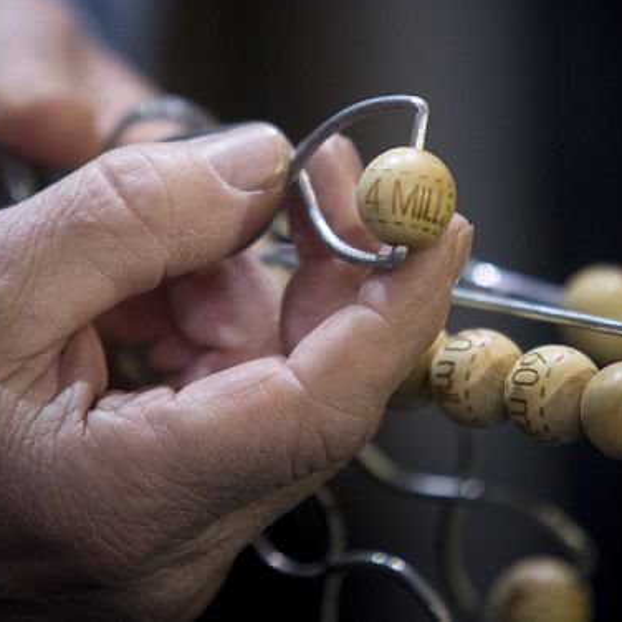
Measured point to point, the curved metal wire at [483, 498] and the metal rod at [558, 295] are 0.057 m apart.
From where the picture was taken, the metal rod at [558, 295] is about 0.442 m away.
